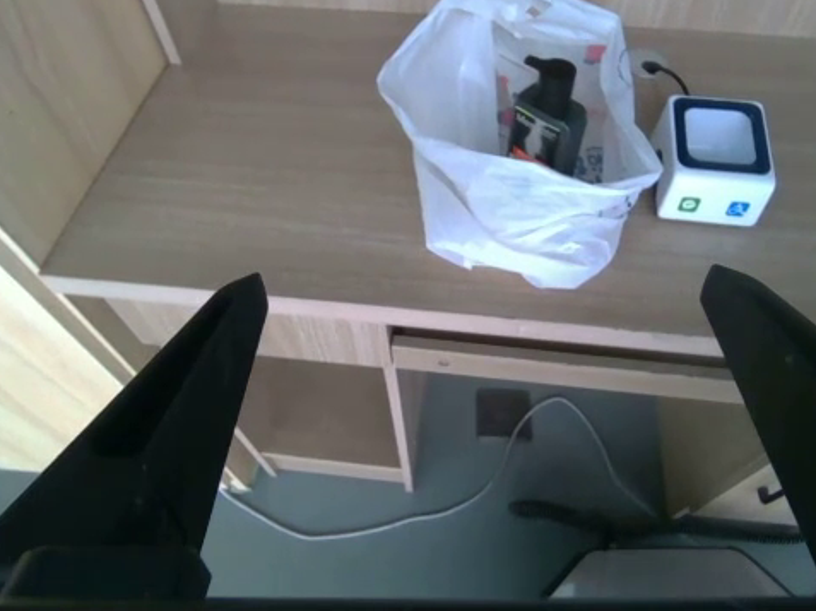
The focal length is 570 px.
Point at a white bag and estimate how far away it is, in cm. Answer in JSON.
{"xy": [526, 219], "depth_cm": 44.9}
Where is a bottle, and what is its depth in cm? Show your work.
Location: (549, 115)
Endpoints: (516, 105), (585, 122)
Size in pixels = sqrt((585 - 516)**2 + (122 - 105)**2) = 71 px
Actual size ~ 6.2 cm
Depth = focal length * actual size / size in pixels = 570 * 6.2 / 71 = 49.8 cm
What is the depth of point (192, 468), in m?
0.095
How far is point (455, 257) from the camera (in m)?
0.482
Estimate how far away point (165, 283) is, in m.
0.501
